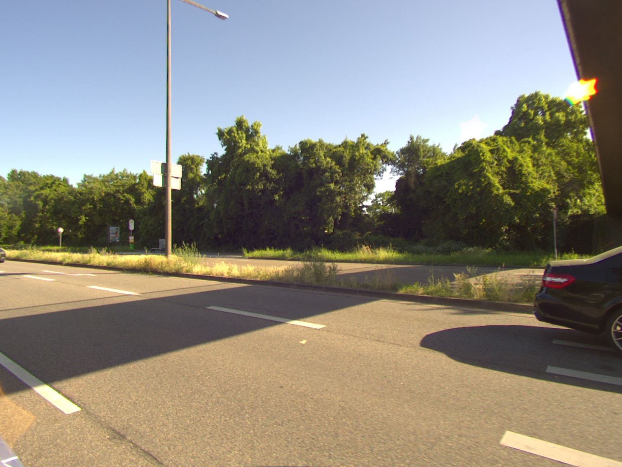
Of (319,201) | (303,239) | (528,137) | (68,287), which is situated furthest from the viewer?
(528,137)

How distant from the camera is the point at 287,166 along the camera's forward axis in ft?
125

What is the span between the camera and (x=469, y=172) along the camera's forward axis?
93.0 feet

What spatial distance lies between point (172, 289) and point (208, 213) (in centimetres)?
3493

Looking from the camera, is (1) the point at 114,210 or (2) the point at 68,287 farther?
(1) the point at 114,210

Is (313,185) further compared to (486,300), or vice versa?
(313,185)

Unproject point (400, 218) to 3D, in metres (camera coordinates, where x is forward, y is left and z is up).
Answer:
(36.57, -8.22, 1.39)

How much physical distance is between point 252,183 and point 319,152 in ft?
24.0

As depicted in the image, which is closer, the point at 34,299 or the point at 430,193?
the point at 34,299

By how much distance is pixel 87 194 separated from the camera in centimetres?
5266

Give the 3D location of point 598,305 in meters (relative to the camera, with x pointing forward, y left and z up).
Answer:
(5.00, -3.52, -0.85)

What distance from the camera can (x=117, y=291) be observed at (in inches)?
399

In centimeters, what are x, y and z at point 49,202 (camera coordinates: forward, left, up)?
(5646, 3967, 449)

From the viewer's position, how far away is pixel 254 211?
1435 inches

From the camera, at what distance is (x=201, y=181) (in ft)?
156

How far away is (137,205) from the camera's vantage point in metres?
53.3

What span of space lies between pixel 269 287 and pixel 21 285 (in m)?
7.97

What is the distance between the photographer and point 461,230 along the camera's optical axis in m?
29.5

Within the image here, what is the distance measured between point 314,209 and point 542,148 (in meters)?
20.1

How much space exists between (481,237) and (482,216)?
2.58m

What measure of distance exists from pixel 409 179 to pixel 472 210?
8858mm

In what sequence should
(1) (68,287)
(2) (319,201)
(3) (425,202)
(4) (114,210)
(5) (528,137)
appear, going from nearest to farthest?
1. (1) (68,287)
2. (3) (425,202)
3. (2) (319,201)
4. (5) (528,137)
5. (4) (114,210)

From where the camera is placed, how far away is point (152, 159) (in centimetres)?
1585
